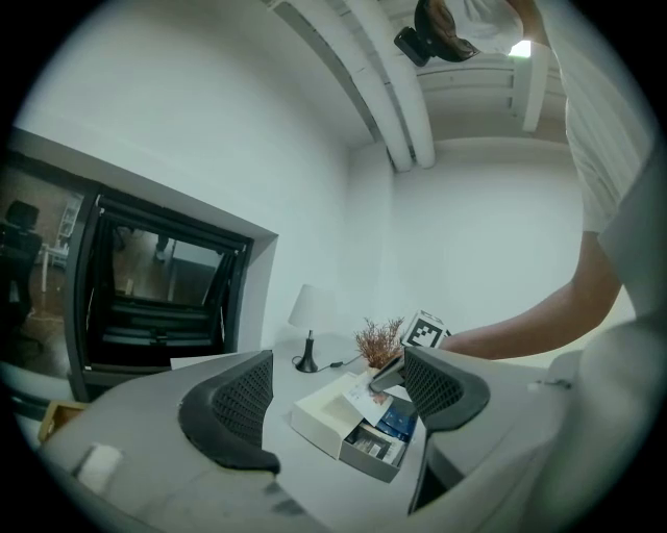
**Question:** distance camera point (x=275, y=381)
(Unit: millimeters)
**Answer:** 458 mm

**Question:** What's the spatial distance between point (x=312, y=153) and point (x=359, y=318), in millimeters?
**Answer:** 1220 mm

**Question:** In this picture, how far from the camera is point (x=361, y=293), in millimeters?
**Answer:** 1107 mm

